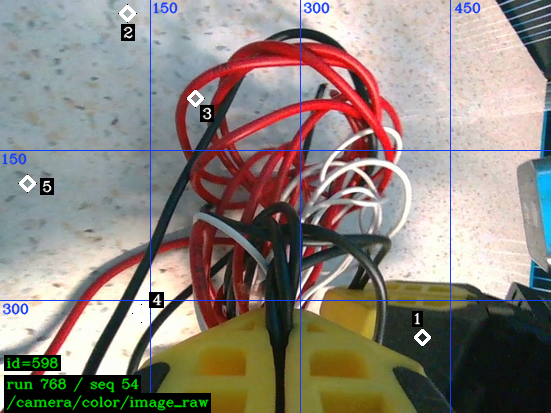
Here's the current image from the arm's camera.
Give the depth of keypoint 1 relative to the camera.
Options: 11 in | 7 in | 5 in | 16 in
5 in
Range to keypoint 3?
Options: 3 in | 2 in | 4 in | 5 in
5 in
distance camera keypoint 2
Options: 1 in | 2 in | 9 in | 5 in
5 in
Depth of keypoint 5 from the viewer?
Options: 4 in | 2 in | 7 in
4 in
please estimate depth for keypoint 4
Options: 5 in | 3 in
5 in
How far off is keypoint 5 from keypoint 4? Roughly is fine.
2 in
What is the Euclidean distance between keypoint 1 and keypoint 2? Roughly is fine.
6 in
